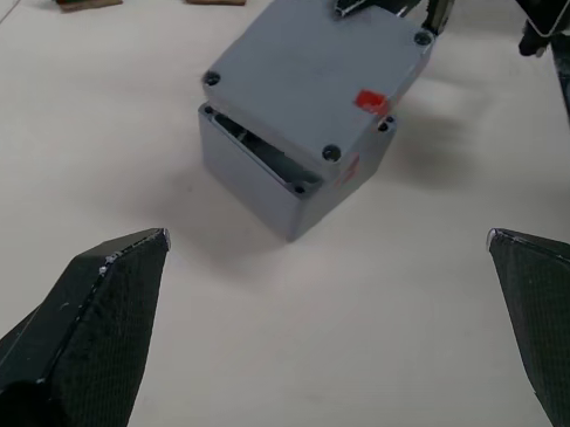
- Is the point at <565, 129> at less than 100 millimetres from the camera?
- No
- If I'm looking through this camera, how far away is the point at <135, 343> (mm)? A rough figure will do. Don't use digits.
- Eighty-one millimetres
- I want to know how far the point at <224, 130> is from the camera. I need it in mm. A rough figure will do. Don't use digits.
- Two hundred eighteen millimetres
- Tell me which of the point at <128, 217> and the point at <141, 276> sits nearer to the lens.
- The point at <141, 276>
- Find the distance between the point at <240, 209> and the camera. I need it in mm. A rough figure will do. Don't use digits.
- Two hundred forty-seven millimetres
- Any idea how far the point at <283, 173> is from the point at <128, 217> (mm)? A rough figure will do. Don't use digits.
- Eighty-six millimetres
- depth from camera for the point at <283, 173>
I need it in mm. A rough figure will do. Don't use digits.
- Two hundred twelve millimetres
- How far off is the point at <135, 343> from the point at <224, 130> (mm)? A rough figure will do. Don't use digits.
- One hundred fifty millimetres
